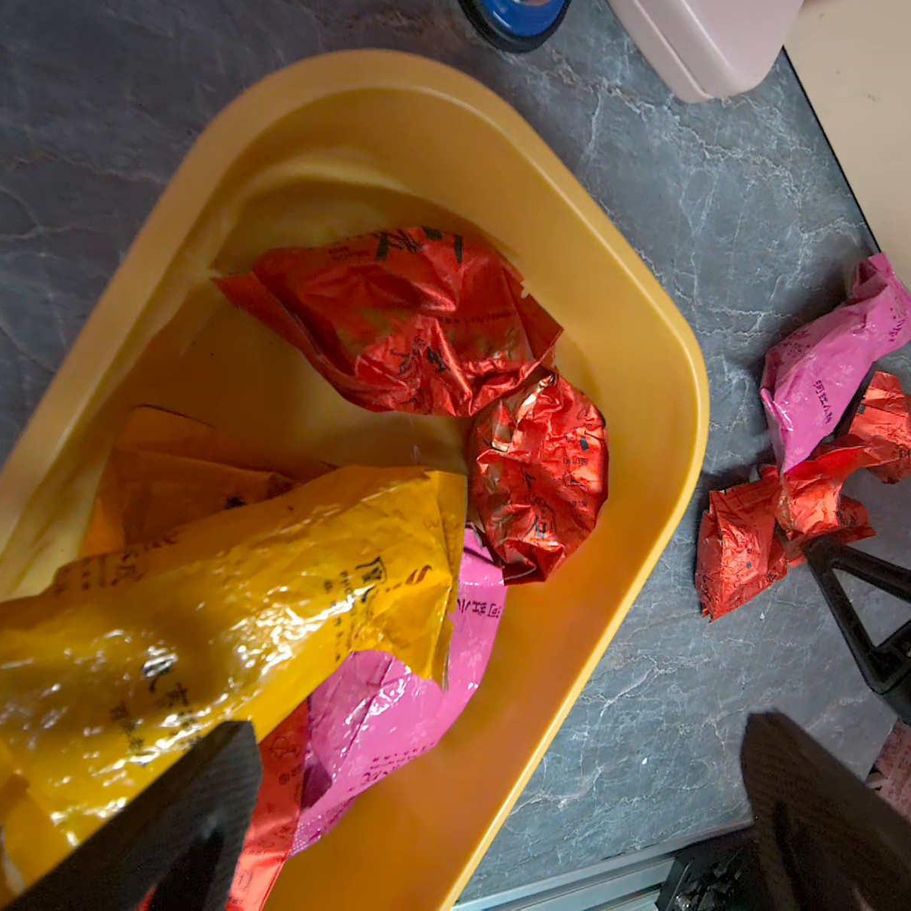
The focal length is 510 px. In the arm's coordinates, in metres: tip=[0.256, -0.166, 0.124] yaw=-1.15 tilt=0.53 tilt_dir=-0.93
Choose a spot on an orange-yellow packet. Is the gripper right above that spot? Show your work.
Orange-yellow packet: at (64, 688)
Spot straight below the gripper: (414, 602)
Offset right in the image ≈ -0.066 m
Offset up in the image ≈ 0.016 m (measured parallel to the ground, though from here the point appears below the landing spot)
Image right, in the arm's axes = (cos(yaw), sin(yaw)) = (cos(-1.15), sin(-1.15)) = (0.408, -0.913)
Image up, in the arm's axes = (-sin(yaw), cos(yaw)) = (0.913, 0.408)
Move = offset right × image right + offset up × image up = -0.066 × (0.408, -0.913) + 0.016 × (0.913, 0.408) = (-0.012, 0.067) m
New position = tip + move = (0.256, -0.166) + (-0.012, 0.067) = (0.244, -0.099) m
Distance to move = √((-0.012)² + 0.067²) = 0.068 m
Lined up (within 0.02 m)? 0.068 ≥ 0.02, so no
